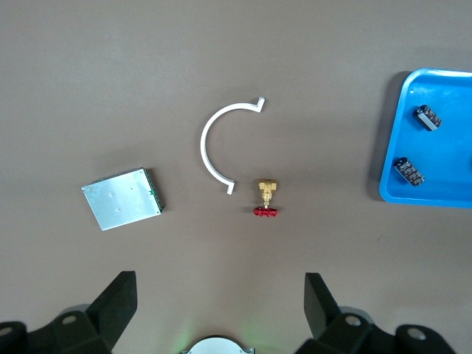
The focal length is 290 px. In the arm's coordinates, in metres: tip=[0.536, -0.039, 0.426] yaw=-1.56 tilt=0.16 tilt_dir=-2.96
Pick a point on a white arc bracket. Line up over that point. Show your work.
White arc bracket: at (238, 106)
Where the gripper would land: (227, 158)
Offset right in the picture: about 0.025 m
Offset up in the picture: about 0.103 m
Picture right, in the arm's axes = (cos(yaw), sin(yaw)) = (cos(-1.56), sin(-1.56)) = (0.011, -1.000)
Picture up, in the arm's axes = (-sin(yaw), cos(yaw)) = (1.000, 0.011)
Move = offset right * picture right + offset up * picture up = 0.025 * (0.011, -1.000) + 0.103 * (1.000, 0.011) = (0.103, -0.024) m
Target = tip + move = (0.536, -0.039) + (0.103, -0.024) = (0.639, -0.063) m
Distance to move = sqrt(0.103^2 + (-0.024)^2) = 0.106 m
Lined up before moving (within 0.02 m)? 0.106 >= 0.02, so no
